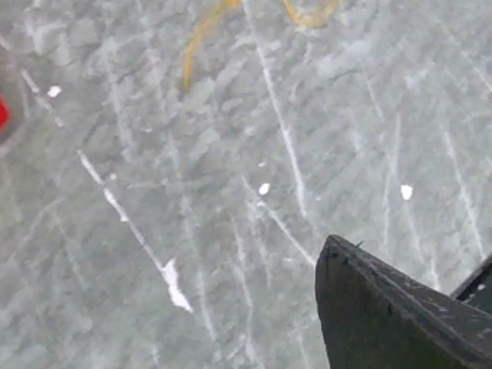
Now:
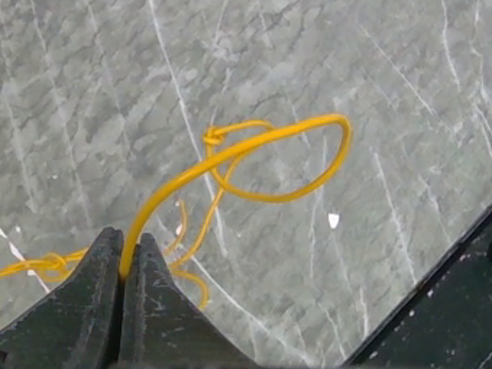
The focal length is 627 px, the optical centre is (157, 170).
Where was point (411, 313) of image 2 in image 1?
[480, 287]
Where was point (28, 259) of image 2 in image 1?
[121, 206]
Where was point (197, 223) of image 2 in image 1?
[279, 184]
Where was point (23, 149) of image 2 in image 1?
[120, 103]
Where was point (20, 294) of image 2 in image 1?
[114, 239]
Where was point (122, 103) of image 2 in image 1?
[211, 67]
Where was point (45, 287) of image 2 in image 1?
[137, 234]
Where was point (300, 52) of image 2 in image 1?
[375, 32]
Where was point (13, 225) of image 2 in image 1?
[109, 172]
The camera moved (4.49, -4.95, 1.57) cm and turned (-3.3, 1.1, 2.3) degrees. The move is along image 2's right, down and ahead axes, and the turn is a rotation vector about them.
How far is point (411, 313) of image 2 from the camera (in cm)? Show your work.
In image 1: (480, 287)
Lens distortion: small
Corrected for the turn = (480, 287) rotated by (3.3, -1.1, -2.3) degrees = (466, 237)
Disparity in y = 237 - 313 = -76 px
Pixels from centre = 237 - 170 = 67 px
Depth = (focal length * move down - pixels from centre * move ahead) / disparity = (627 * (-4.95) - 67 * 1.57) / (-76) = (-3103.65 - 105.19) / (-76) = -3208.84 / (-76) = 42.2 cm
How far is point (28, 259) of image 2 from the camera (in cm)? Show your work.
In image 1: (121, 206)
Lens distortion: small
Corrected for the turn = (121, 206) rotated by (3.3, -1.1, -2.3) degrees = (110, 172)
Disparity in y = 172 - 259 = -87 px
Pixels from centre = 172 - 170 = 2 px
Depth = (focal length * move down - pixels from centre * move ahead) / disparity = (627 * (-4.95) - 2 * 1.57) / (-87) = (-3103.65 - 3.14) / (-87) = -3106.79 / (-87) = 35.7 cm
